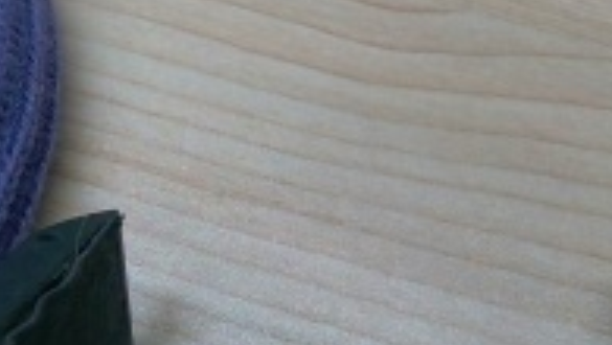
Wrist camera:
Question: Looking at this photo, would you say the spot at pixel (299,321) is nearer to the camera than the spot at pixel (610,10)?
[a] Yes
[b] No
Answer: [a]

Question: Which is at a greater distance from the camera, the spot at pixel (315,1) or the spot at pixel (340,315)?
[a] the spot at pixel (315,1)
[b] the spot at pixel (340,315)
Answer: [a]

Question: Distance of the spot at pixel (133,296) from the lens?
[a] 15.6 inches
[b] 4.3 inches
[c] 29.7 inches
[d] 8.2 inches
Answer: [b]

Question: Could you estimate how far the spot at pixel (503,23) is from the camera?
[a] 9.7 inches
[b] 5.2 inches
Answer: [b]

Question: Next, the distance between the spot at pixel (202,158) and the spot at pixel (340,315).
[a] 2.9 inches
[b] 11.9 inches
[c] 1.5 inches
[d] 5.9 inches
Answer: [c]

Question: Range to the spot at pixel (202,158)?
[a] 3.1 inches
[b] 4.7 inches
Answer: [b]

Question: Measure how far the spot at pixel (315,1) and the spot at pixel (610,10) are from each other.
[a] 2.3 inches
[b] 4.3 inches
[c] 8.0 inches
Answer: [a]

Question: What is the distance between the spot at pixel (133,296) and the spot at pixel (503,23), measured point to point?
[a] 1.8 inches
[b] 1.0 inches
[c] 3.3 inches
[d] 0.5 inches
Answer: [c]

